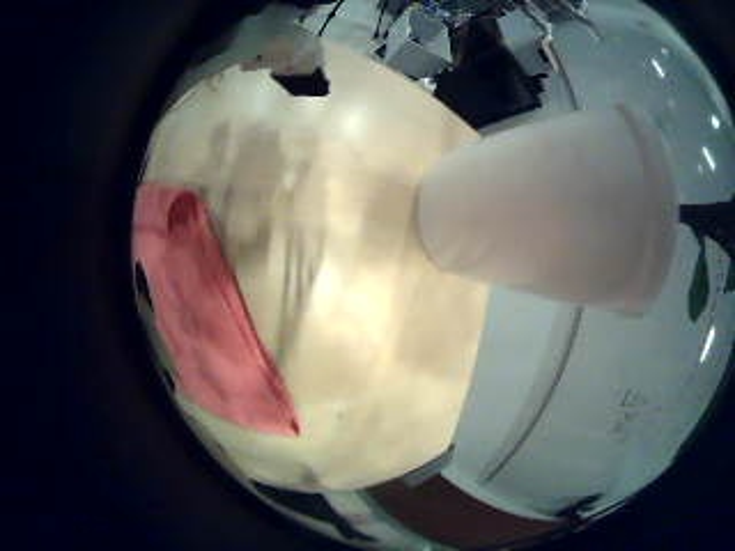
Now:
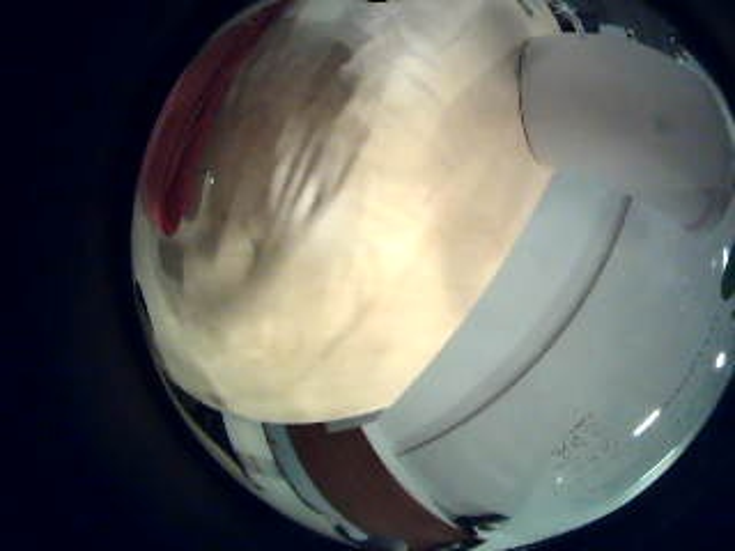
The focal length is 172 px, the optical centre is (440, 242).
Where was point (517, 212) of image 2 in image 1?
[473, 309]
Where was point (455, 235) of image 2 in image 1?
[430, 358]
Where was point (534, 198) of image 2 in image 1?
[483, 288]
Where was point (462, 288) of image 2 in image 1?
[454, 371]
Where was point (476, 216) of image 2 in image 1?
[438, 341]
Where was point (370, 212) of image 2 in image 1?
[378, 381]
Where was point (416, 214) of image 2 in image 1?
[400, 368]
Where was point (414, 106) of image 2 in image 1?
[370, 337]
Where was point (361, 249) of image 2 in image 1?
[382, 394]
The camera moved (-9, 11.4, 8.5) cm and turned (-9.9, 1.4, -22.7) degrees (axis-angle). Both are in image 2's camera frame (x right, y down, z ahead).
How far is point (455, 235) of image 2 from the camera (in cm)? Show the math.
Match in image 1: (430, 358)
Lens distortion: too large to triangulate
Depth ~ 15.5 cm
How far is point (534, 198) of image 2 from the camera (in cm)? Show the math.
Match in image 1: (483, 288)
Lens distortion: too large to triangulate
Depth ~ 22.0 cm
